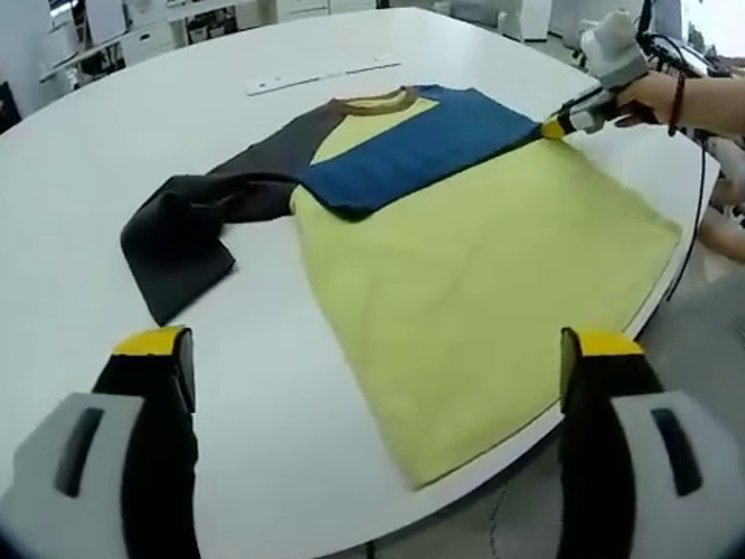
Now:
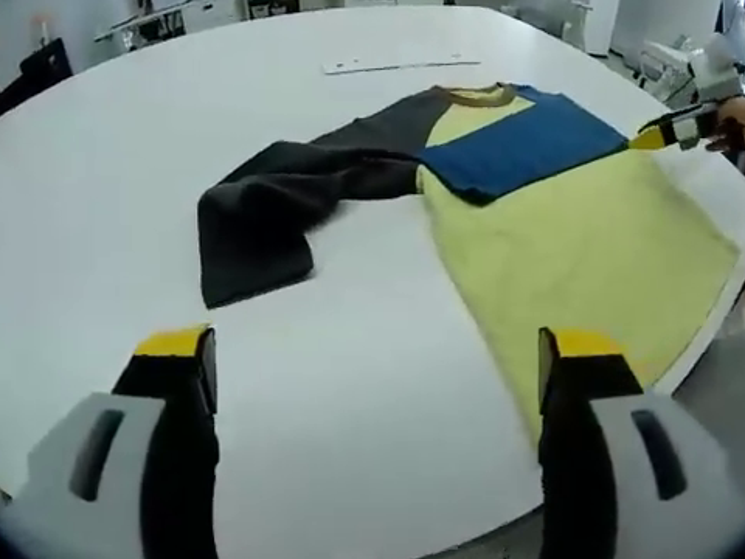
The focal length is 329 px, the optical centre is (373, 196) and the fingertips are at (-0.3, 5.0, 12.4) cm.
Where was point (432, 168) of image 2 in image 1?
[309, 187]
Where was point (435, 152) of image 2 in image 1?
[316, 170]
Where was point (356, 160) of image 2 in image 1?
[239, 186]
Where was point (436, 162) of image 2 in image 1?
[314, 180]
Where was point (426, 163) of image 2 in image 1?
[303, 183]
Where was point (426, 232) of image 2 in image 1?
[298, 253]
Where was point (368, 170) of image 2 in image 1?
[249, 194]
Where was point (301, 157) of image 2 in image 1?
[193, 188]
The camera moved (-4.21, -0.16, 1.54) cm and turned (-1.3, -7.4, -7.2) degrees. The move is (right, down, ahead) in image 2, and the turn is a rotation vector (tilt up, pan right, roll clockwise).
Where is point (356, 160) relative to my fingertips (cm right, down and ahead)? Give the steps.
In image 1: (239, 186)
Lens distortion: too large to triangulate
Depth ≈ 30.6 cm
Right of the camera = (x - centre x) × depth / focal length = (356 - 373) × 30.6 / 329 = -1.6 cm
Down from the camera = (y - centre y) × depth / focal length = (160 - 196) × 30.6 / 329 = -3.3 cm
Offset = (right, down, depth) - fingertips = (-1.6, -3.3, 30.6) - (-0.3, 5.0, 12.4) = (-1.3, -8.3, 18.2) cm
Is that point where the fingertips would close? no
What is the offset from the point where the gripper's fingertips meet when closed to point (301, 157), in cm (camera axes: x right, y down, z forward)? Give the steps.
In image 1: (193, 188)
Lens distortion: too large to triangulate
Depth ≈ 29.9 cm
Right of the camera = (x - centre x) × depth / focal length = (301 - 373) × 29.9 / 329 = -6.5 cm
Down from the camera = (y - centre y) × depth / focal length = (157 - 196) × 29.9 / 329 = -3.5 cm
Offset = (right, down, depth) - fingertips = (-6.5, -3.5, 29.9) - (-0.3, 5.0, 12.4) = (-6.2, -8.5, 17.5) cm
Is that point where the fingertips would close? no
